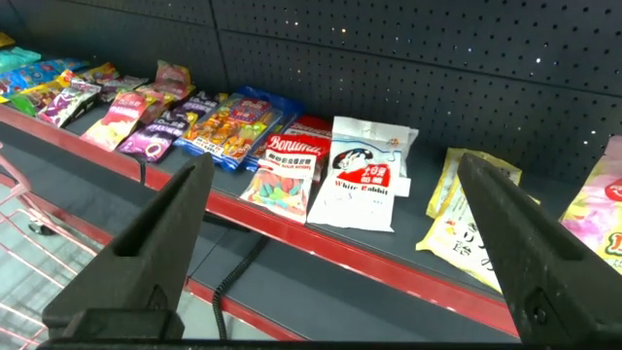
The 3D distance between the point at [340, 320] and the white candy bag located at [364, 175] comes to 44.7 centimetres.
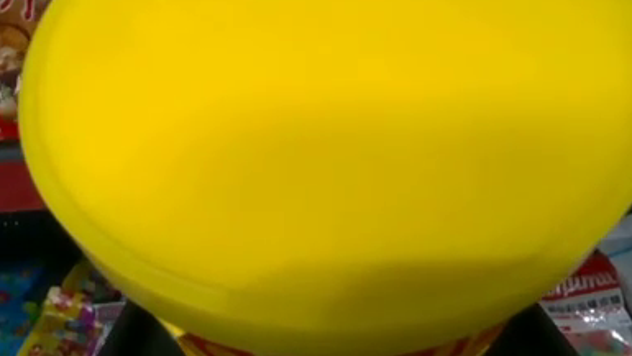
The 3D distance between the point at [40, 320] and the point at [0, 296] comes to 9.5 centimetres.
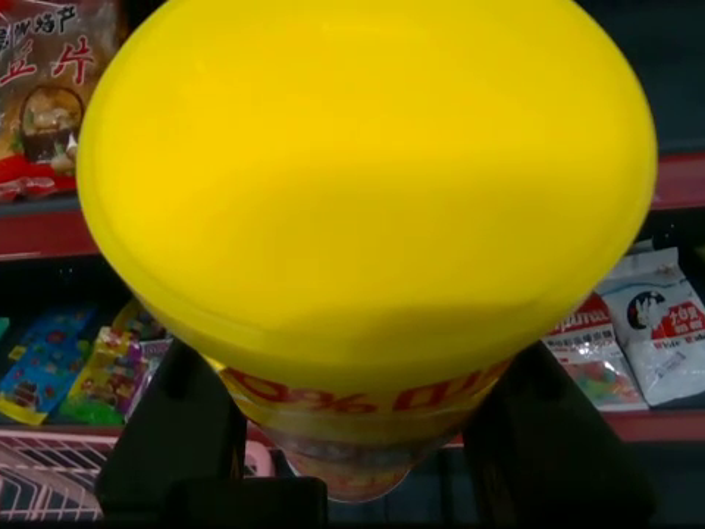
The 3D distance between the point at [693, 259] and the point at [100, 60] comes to 89.7 centimetres.
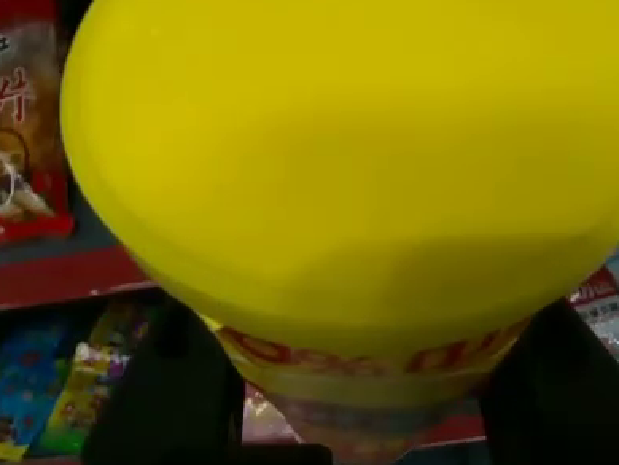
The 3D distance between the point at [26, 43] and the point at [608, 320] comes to 73.6 centimetres.
